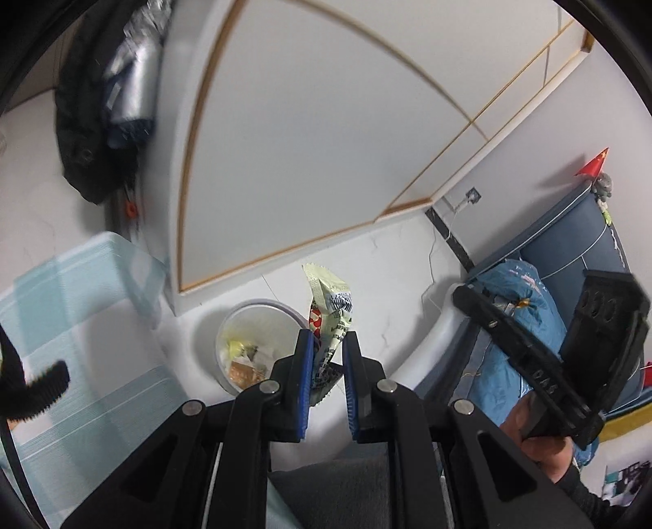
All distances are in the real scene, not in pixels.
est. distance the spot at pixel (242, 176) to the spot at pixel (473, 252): 150.2 centimetres
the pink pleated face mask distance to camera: no pink pleated face mask in view
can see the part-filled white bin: yes
